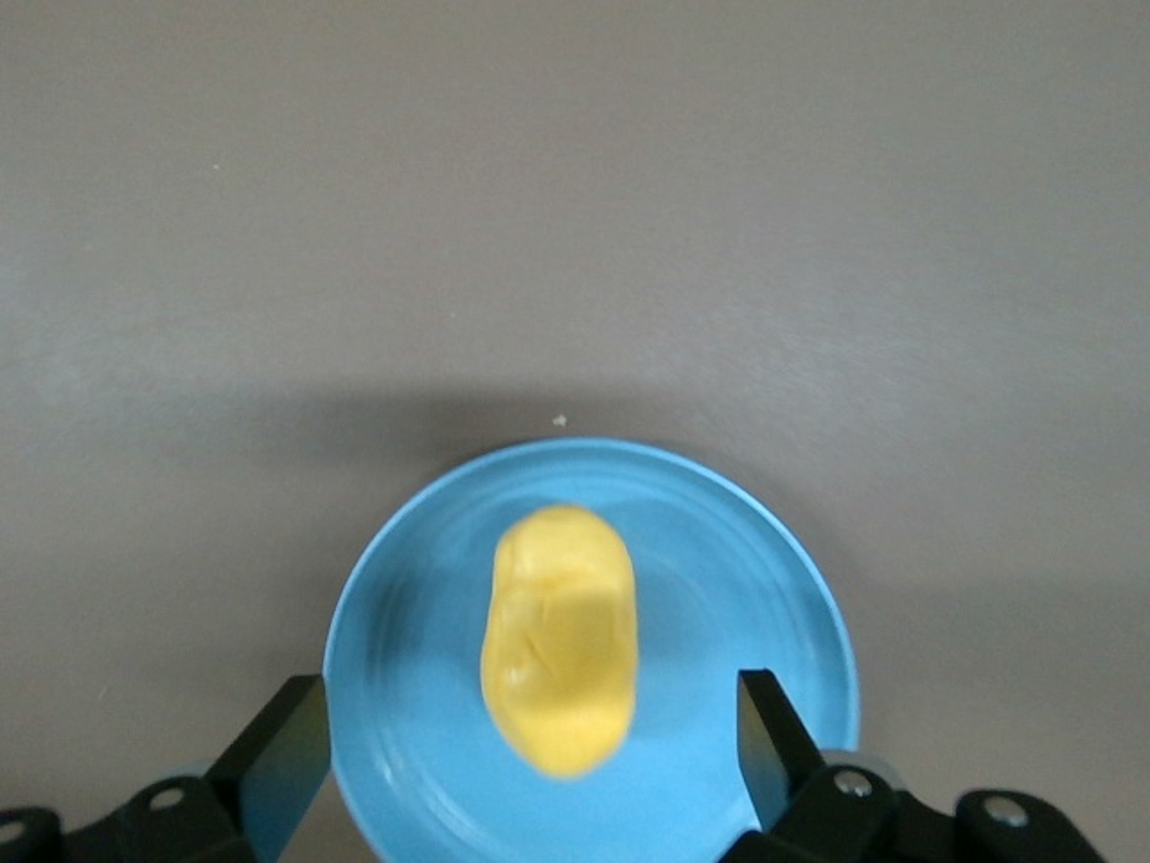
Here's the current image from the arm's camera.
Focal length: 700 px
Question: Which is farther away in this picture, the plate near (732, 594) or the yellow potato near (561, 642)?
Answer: The plate.

